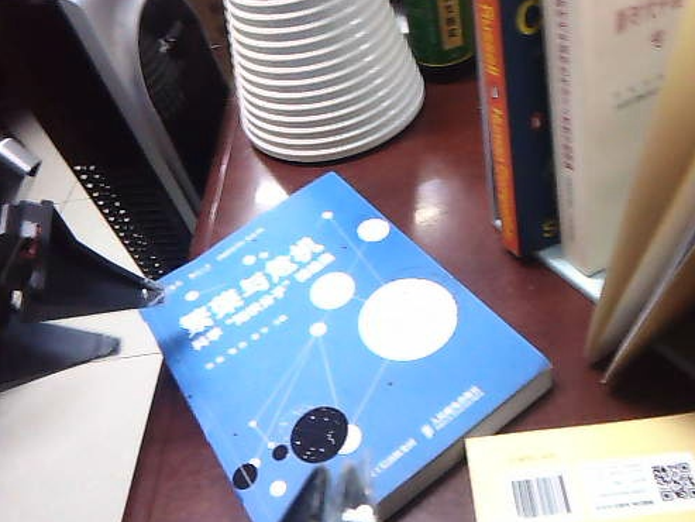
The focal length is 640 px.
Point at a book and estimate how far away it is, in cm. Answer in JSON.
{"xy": [319, 342], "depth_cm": 39.4}
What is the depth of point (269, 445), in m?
0.35
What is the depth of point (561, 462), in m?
0.32
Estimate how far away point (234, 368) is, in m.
0.39
